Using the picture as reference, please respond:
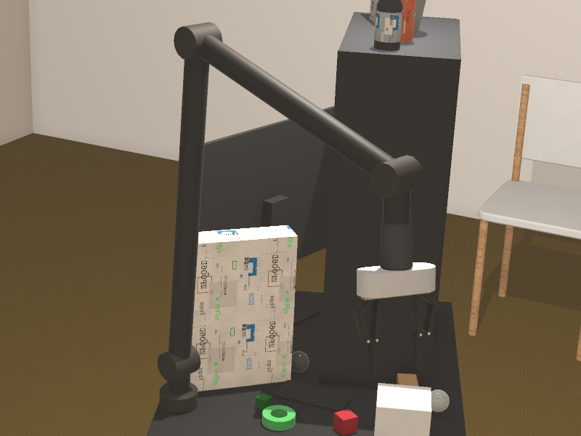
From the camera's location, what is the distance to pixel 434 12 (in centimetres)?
508.5

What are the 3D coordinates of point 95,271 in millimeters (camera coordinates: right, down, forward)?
(-745, 204, 4557)

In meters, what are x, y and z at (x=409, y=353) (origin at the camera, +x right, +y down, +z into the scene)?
(0.234, 0.265, 2.332)

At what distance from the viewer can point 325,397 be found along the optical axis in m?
2.311

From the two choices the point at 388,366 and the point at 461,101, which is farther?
the point at 461,101

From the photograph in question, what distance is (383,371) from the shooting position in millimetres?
2353

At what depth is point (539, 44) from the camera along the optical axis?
493.4 centimetres

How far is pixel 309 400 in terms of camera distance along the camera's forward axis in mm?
2300

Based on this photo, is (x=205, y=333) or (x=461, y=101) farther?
(x=461, y=101)

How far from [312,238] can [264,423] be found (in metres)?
0.622

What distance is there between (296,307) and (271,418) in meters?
0.516

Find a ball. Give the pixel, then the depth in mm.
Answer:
[439, 400], 2271 mm

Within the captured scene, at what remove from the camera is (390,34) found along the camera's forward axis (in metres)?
2.155

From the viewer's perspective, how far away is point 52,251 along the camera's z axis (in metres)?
4.721

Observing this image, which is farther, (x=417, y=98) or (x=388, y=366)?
(x=388, y=366)

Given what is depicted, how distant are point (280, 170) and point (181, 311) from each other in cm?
50.8

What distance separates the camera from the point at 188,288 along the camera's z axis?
216.5 cm

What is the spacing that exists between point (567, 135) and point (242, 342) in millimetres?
2241
